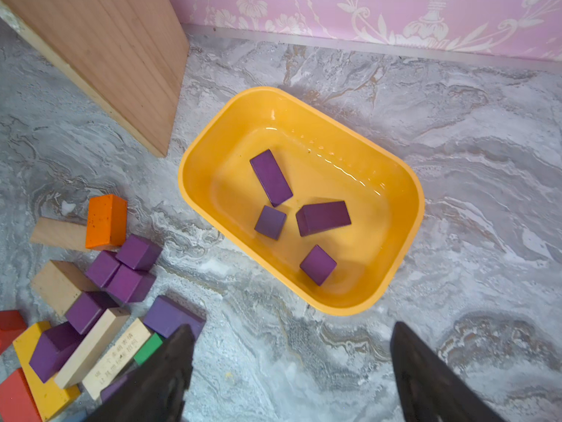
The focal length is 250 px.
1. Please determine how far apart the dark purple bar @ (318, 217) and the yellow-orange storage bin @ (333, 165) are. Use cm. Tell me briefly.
Around 7.6cm.
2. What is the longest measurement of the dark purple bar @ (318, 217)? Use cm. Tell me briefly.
6.3cm, roughly.
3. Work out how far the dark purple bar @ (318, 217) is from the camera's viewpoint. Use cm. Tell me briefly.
Maybe 29.0cm.
